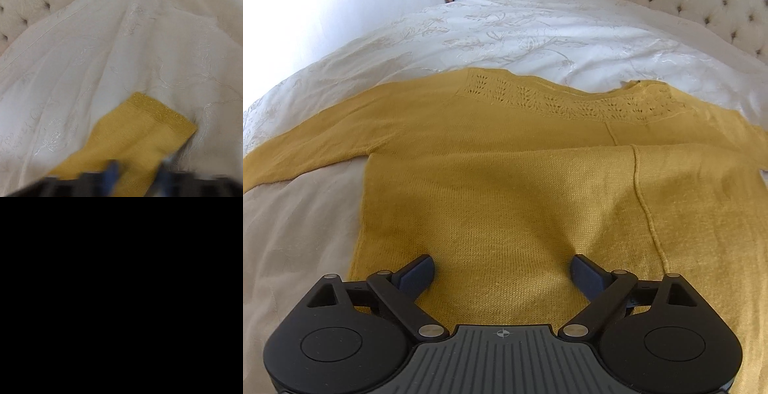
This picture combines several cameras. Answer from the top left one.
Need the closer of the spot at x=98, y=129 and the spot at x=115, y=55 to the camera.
The spot at x=98, y=129
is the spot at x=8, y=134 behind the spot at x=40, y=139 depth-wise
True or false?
True
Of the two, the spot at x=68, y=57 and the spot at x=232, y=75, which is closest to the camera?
The spot at x=232, y=75
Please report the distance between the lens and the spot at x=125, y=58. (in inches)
9.5 in
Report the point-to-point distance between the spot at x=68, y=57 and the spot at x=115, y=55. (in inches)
4.5 in
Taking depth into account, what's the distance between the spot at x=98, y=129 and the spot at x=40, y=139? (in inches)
3.8 in
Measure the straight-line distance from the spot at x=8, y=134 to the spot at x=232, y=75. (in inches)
13.0 in
